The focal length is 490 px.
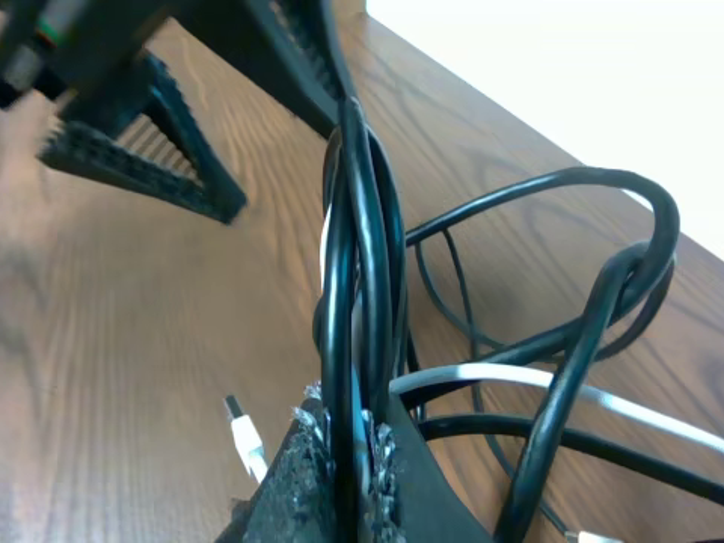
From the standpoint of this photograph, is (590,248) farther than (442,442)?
Yes

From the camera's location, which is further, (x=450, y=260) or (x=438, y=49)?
(x=438, y=49)

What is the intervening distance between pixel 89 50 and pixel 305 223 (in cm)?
31.5

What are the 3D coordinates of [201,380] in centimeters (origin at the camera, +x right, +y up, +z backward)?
(-10.8, -7.3, -32.4)

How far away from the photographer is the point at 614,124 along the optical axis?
48.8cm

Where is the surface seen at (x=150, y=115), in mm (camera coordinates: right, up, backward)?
(-93, 69, -210)

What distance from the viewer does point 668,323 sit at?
14.65 inches

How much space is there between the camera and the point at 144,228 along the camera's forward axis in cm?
43.8

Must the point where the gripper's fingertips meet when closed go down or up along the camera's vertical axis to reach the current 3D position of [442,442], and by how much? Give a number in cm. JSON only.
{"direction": "down", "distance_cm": 6.9}

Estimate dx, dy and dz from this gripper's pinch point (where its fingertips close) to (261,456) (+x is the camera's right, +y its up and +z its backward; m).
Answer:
(-0.055, -0.075, -0.192)

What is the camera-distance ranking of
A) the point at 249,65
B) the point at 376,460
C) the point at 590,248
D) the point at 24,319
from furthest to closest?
the point at 590,248
the point at 24,319
the point at 249,65
the point at 376,460

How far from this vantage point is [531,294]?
391mm

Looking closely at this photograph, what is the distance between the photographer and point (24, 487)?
270 millimetres

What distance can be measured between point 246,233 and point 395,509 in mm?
395

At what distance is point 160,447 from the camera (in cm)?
29.0

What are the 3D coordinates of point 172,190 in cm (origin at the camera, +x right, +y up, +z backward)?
(-8.1, 3.4, -20.5)

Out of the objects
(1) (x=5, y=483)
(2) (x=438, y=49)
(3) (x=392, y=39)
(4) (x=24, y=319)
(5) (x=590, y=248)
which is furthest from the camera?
(3) (x=392, y=39)

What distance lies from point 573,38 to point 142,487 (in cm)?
54.8

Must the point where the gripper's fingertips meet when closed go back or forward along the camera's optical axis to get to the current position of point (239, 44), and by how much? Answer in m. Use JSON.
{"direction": "forward", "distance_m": 0.032}

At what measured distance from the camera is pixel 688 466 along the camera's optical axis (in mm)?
293

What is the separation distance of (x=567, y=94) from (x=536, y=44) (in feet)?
0.238

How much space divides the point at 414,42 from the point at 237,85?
30.4 centimetres

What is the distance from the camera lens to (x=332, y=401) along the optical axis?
0.281 feet

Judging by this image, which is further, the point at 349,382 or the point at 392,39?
the point at 392,39

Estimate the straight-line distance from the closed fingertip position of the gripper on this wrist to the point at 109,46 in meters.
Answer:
0.123

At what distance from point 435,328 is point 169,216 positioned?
26.6 cm

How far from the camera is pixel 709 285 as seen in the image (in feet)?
1.321
